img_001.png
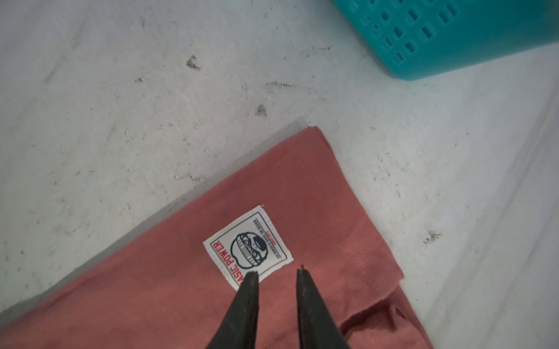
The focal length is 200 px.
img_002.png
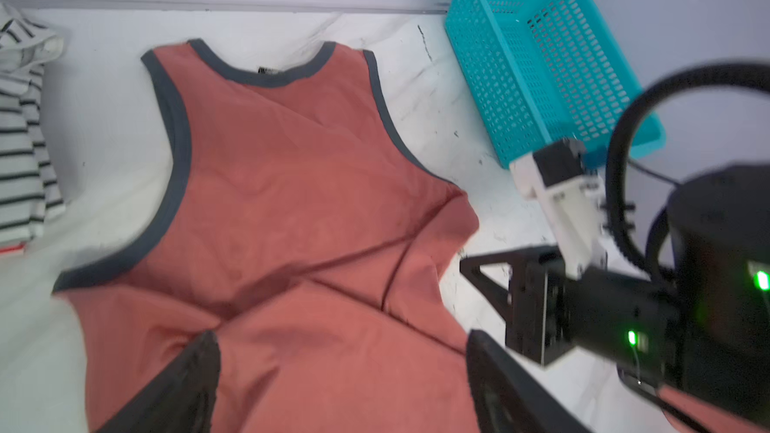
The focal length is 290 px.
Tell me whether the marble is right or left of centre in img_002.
left
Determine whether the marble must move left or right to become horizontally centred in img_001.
right
